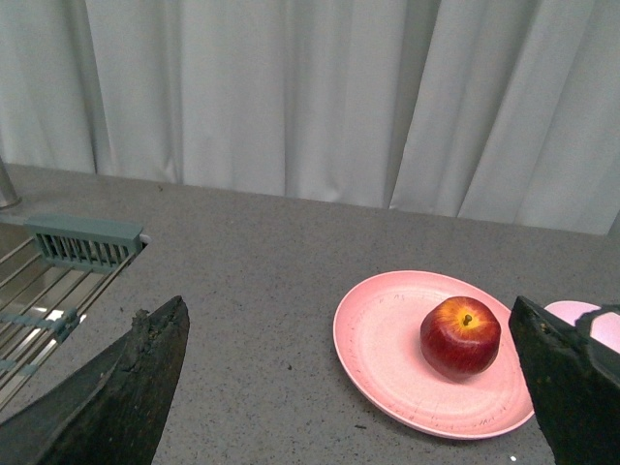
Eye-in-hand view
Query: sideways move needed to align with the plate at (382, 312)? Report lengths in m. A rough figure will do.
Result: Right by 0.08 m
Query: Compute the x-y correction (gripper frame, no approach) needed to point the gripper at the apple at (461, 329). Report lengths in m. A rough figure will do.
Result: Right by 0.14 m; down by 0.20 m
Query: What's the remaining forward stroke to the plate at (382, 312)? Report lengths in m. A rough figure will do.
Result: Around 0.30 m
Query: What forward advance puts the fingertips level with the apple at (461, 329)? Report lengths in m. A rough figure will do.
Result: Around 0.21 m
